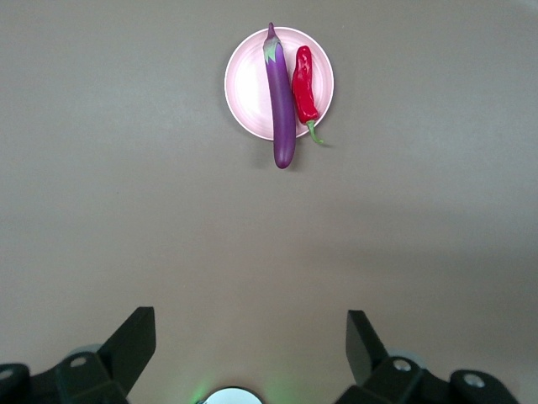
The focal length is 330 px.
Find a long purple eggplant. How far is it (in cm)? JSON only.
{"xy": [282, 105], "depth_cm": 56.5}
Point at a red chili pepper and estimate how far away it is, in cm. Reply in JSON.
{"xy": [301, 82], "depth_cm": 56.8}
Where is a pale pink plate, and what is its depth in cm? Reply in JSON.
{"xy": [245, 77], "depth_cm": 60.7}
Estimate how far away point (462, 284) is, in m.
0.669
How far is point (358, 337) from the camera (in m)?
0.126
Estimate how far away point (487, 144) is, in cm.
62.4
